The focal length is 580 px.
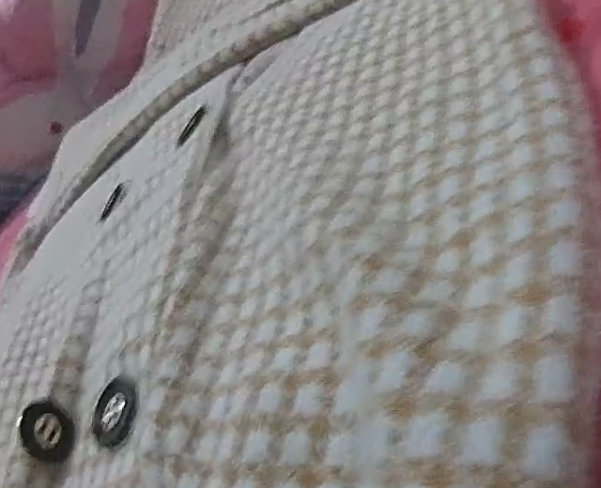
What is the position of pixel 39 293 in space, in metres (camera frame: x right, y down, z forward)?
(-0.179, 0.022, 0.369)

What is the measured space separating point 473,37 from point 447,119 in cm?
5.7

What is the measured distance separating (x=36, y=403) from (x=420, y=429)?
0.188 meters

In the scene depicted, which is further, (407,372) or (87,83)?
(87,83)

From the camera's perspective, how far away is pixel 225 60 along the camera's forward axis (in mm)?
426

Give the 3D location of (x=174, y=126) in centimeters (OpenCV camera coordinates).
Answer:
(-8.5, -8.0, 37.6)

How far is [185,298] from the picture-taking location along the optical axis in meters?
0.227

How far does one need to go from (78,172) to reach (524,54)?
16.02 inches

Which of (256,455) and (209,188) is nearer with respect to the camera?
(256,455)

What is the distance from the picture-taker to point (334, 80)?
0.933 feet

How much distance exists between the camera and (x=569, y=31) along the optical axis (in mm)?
225

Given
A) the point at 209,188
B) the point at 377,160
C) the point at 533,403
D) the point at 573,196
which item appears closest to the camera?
the point at 533,403

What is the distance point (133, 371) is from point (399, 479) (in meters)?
0.140

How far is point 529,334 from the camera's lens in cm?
12.2

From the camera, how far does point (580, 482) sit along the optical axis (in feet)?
0.308

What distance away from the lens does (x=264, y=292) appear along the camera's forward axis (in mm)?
203

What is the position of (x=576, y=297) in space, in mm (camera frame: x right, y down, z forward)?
(64, 11, 125)

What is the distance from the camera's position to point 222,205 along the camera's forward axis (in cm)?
26.6

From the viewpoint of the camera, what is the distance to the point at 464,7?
25.5 centimetres

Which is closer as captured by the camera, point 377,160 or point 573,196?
point 573,196

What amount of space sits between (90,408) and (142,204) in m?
0.127

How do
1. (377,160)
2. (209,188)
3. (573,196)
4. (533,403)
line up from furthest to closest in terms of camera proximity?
(209,188) > (377,160) > (573,196) > (533,403)
